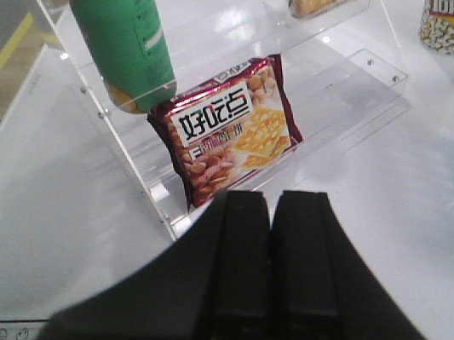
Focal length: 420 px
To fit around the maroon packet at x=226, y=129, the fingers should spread 136 mm.
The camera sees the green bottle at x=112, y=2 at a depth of 324 mm.
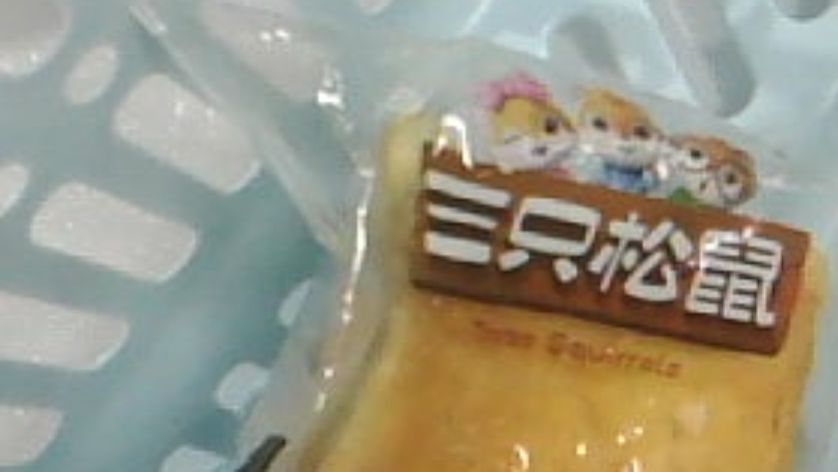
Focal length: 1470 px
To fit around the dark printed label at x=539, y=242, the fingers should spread 18 mm.
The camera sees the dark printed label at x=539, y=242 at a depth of 193 mm.
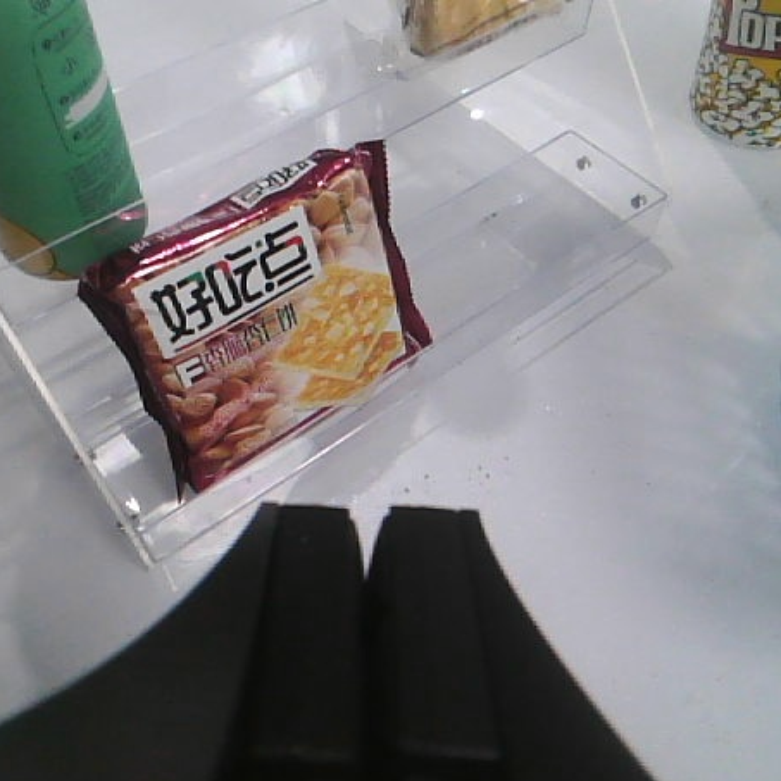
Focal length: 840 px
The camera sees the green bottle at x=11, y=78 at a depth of 290 mm.
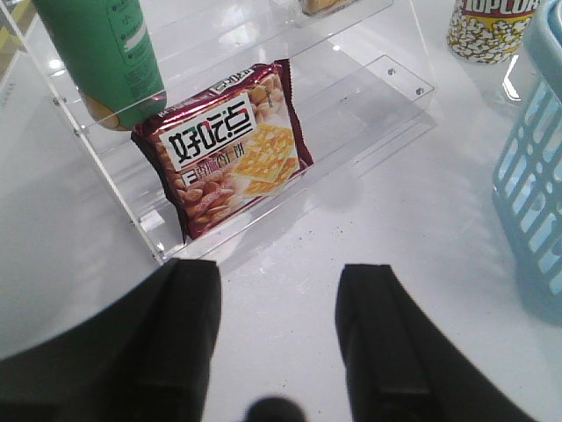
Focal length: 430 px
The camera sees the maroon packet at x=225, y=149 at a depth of 364 mm.
